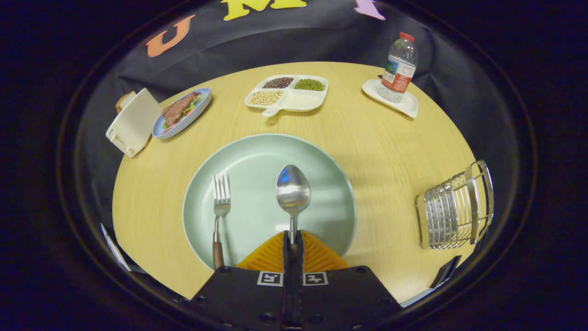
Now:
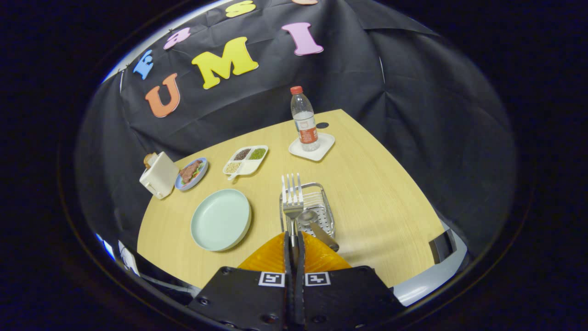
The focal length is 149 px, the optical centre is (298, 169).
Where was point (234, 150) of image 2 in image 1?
[260, 78]
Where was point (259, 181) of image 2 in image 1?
[327, 125]
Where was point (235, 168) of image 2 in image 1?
[271, 98]
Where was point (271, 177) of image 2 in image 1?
[351, 122]
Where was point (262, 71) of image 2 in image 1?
[308, 11]
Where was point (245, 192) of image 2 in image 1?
[308, 140]
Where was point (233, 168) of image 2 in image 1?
[266, 99]
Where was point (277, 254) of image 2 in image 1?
on the gripper
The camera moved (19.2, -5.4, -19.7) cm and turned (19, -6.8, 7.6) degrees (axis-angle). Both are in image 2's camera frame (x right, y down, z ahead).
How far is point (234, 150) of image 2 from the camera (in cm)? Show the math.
Same point in image 1: (260, 78)
Lens distortion: too large to triangulate
Depth ≈ 64.8 cm
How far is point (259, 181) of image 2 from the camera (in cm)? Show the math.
Same point in image 1: (327, 125)
Lens distortion: too large to triangulate
Depth ≈ 43.9 cm
